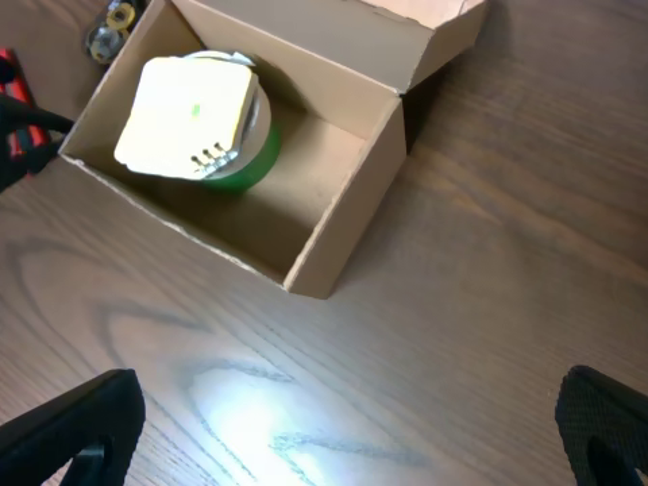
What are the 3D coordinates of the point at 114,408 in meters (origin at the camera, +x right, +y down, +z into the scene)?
(-0.041, 0.032, 0.088)

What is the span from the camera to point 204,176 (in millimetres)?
290

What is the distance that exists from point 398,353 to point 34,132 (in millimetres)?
388

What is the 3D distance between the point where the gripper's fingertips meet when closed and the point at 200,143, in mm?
228

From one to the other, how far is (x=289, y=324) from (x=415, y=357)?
3.94 inches

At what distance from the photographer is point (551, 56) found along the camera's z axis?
0.34 metres

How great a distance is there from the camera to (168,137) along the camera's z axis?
289 mm

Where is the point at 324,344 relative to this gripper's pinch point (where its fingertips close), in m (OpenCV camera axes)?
(-0.004, 0.044, 0.245)

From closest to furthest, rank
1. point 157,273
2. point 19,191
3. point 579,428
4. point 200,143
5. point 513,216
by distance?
1. point 579,428
2. point 200,143
3. point 513,216
4. point 157,273
5. point 19,191

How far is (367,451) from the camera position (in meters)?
0.32

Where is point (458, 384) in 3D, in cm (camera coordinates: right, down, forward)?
(9.8, 10.2, 31.3)

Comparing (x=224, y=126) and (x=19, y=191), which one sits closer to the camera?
(x=224, y=126)

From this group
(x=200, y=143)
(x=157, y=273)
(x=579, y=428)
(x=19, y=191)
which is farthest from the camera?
(x=19, y=191)

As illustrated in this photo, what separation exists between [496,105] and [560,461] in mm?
265

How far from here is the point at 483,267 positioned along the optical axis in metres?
0.32

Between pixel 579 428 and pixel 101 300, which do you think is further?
pixel 101 300

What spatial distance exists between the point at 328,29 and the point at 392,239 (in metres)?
0.16

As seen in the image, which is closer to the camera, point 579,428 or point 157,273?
point 579,428

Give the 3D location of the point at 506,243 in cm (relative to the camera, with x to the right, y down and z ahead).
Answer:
(13.8, 0.0, 32.2)

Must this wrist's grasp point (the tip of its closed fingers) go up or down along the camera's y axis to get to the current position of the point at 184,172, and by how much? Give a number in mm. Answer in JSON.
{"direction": "up", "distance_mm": 80}

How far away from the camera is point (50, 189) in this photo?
0.42 meters

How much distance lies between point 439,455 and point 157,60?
33.9 cm

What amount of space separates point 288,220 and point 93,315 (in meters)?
0.19

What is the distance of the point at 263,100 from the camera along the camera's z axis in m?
0.30

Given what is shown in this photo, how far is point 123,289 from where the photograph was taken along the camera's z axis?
0.39 metres

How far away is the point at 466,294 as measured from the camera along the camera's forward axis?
1.057ft

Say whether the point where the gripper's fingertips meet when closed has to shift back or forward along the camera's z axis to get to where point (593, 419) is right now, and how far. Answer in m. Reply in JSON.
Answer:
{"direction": "back", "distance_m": 0.017}
